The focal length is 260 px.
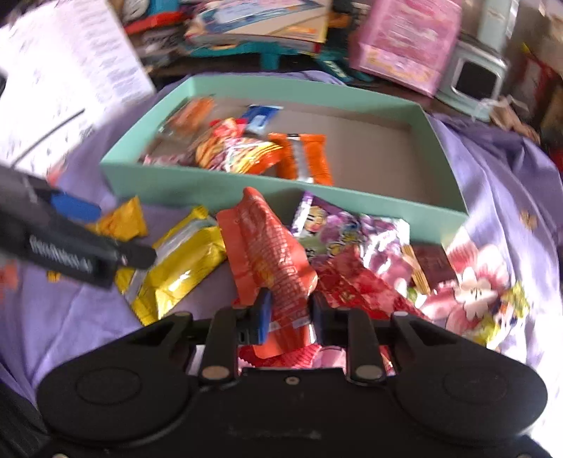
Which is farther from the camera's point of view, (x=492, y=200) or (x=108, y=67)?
(x=108, y=67)

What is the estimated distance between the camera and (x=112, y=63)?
0.444 metres

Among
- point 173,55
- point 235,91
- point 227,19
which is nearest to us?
point 235,91

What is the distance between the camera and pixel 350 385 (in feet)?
0.171

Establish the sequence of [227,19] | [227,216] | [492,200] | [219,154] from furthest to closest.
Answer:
[227,19] > [492,200] > [219,154] > [227,216]

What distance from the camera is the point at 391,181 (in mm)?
304

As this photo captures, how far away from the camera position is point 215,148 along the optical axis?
24.2 centimetres

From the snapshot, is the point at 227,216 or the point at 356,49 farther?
the point at 356,49

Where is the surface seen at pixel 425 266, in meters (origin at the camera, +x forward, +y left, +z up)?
(0.205, -0.117, -0.029)

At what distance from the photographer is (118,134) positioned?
35.1 centimetres

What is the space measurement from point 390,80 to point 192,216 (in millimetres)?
531

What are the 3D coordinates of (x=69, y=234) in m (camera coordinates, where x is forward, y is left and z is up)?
(0.096, 0.112, -0.001)

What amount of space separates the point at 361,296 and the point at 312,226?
75mm

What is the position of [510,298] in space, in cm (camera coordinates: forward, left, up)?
(20.1, -23.5, -7.0)

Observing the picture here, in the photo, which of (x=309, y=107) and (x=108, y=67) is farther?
(x=108, y=67)

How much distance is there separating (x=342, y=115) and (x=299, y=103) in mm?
72

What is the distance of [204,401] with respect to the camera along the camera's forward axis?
45 mm

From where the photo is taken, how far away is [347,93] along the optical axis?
360 mm

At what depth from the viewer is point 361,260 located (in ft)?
0.603

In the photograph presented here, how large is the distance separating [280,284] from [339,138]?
284mm

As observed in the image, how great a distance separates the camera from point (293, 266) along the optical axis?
0.132 metres

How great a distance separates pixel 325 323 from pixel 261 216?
0.074 m

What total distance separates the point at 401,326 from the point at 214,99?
0.436 meters
